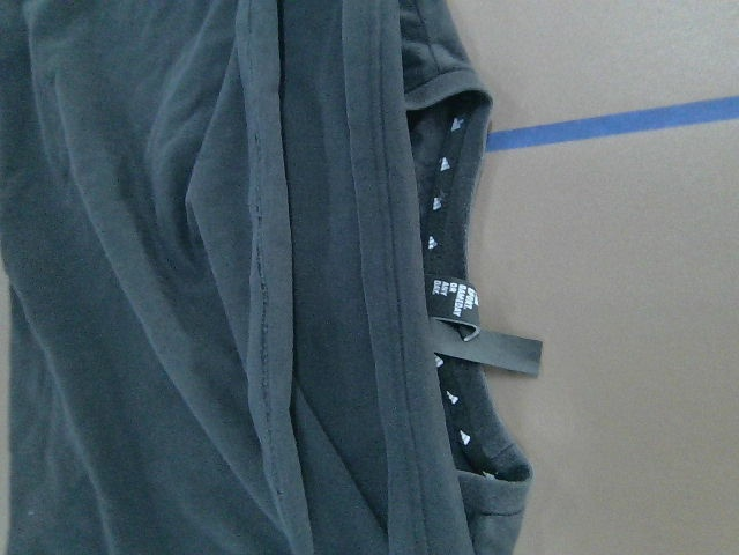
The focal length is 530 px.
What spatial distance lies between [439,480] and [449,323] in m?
0.071

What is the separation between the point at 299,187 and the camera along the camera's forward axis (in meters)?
0.293

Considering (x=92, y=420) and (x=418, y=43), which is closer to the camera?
(x=418, y=43)

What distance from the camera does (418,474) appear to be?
0.238 metres

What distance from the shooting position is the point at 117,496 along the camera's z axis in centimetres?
32.5

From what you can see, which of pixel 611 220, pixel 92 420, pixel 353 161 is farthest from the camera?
pixel 92 420

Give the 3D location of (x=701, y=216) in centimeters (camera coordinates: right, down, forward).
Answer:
(13.9, -2.5, 22.3)

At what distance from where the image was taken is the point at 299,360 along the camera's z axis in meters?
0.280

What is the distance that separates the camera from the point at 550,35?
0.842 feet

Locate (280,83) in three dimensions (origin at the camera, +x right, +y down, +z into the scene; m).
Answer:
(-0.052, -0.110, 0.306)

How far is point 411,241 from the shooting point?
0.260 metres

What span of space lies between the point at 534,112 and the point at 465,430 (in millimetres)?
154

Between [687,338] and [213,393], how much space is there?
23.4 cm

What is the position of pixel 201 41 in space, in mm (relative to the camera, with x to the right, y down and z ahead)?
(-107, -148, 338)

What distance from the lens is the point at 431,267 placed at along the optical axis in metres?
0.265

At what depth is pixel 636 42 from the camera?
9.48 inches

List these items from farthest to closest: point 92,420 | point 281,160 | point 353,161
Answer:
point 92,420, point 281,160, point 353,161

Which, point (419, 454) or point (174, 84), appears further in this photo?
point (174, 84)

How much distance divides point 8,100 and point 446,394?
0.405 meters

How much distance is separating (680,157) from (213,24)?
0.278m

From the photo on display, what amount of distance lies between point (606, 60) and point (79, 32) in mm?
361

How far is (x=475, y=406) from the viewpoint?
249 mm

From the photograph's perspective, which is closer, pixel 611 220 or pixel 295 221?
pixel 611 220
